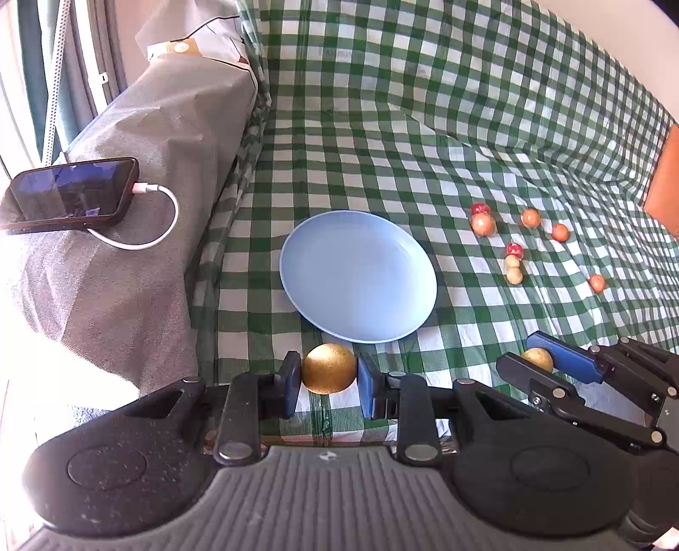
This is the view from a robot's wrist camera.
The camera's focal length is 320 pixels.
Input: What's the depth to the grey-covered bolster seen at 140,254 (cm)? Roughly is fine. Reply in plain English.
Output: Looking through the camera, the grey-covered bolster seen at 140,254 is about 22 centimeters away.
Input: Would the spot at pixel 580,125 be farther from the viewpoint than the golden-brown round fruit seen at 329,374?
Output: yes
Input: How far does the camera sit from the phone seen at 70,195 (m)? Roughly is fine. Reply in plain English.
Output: The camera is separated from the phone seen at 70,195 by 0.19 meters.
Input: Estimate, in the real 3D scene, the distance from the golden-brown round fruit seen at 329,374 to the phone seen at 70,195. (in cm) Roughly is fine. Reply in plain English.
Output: Taking depth into account, the golden-brown round fruit seen at 329,374 and the phone seen at 70,195 are 25 centimeters apart.
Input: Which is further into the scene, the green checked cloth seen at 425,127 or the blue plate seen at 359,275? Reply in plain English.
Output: Seen from the camera, of the green checked cloth seen at 425,127 and the blue plate seen at 359,275 the further one is the green checked cloth.
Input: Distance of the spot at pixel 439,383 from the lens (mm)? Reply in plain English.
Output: The spot at pixel 439,383 appears at a camera distance of 339 millimeters.
